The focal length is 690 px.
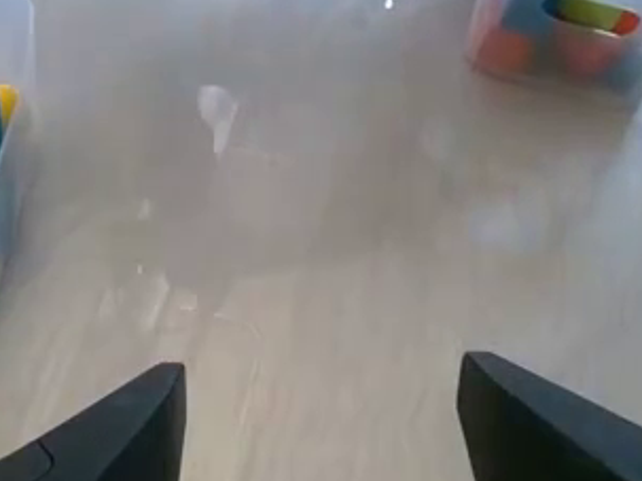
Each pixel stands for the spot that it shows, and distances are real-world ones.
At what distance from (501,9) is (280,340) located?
272 millimetres

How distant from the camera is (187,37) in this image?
469 mm

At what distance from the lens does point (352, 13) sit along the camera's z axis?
0.520 meters

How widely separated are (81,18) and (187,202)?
0.616ft

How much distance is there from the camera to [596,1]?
439mm

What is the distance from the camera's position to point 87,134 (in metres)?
0.392

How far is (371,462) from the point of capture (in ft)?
0.960

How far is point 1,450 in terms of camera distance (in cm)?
26.4

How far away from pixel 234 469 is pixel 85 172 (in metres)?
0.189

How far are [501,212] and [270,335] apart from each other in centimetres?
16.2

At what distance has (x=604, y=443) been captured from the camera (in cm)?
7.5

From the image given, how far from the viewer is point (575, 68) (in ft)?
1.576

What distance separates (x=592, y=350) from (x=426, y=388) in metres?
0.091

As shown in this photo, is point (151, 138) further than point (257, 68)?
No

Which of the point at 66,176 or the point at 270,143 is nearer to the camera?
the point at 66,176

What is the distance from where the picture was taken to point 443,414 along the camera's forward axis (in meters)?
0.315

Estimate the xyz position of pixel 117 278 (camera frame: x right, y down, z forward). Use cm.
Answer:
(-10.1, 1.9, 33.0)

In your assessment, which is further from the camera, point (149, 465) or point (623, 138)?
point (623, 138)

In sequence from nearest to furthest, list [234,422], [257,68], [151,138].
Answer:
[234,422], [151,138], [257,68]

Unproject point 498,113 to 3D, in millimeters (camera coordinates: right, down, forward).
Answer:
(114, -82, 469)

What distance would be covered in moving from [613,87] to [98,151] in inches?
13.41

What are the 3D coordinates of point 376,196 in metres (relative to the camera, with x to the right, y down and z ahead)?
(0.030, -0.025, 0.399)

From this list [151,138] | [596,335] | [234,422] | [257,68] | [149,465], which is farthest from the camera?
[257,68]
